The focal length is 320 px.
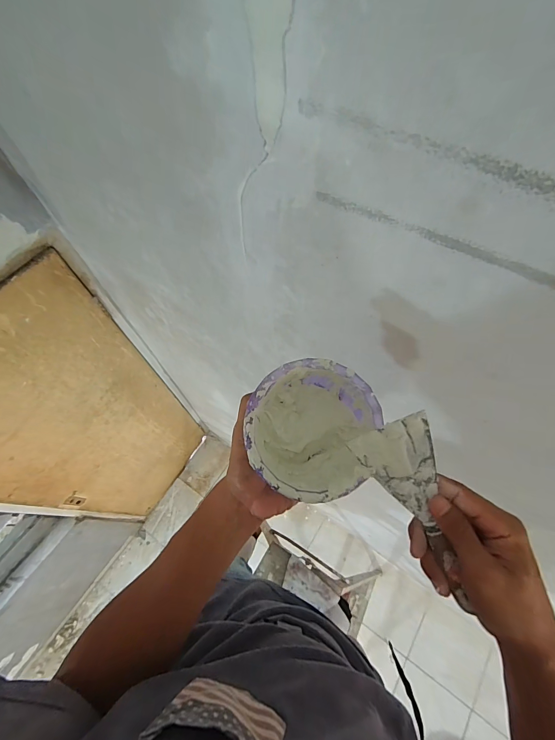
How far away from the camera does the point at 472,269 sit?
10.27 inches

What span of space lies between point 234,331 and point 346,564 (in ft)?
7.301

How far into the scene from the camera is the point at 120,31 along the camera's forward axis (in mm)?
281

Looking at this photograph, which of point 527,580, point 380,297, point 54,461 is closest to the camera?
point 527,580

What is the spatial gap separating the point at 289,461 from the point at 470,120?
0.990 ft

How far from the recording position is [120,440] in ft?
5.168

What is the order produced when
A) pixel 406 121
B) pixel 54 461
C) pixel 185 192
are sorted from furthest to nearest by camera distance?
pixel 54 461 → pixel 185 192 → pixel 406 121

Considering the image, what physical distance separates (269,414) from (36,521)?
164.3 centimetres

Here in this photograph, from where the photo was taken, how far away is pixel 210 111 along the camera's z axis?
0.290 m

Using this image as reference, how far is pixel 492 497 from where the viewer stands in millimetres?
548

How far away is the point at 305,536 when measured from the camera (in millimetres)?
2320

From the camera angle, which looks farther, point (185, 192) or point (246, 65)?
point (185, 192)

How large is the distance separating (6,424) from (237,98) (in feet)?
3.813

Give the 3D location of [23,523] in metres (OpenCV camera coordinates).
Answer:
(-1.081, 0.656, 1.367)

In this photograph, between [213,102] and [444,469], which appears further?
[444,469]

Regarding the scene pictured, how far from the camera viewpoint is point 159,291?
2.428ft

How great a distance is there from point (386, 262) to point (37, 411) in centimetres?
121.8

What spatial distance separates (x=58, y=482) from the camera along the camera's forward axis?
1327 millimetres

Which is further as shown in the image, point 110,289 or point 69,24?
point 110,289

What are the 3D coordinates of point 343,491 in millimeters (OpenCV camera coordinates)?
(59, 108, 285)

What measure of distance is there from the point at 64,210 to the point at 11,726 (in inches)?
32.46

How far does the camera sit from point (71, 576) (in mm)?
1682

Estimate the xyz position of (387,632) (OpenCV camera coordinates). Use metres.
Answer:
(0.728, 1.740, 2.128)
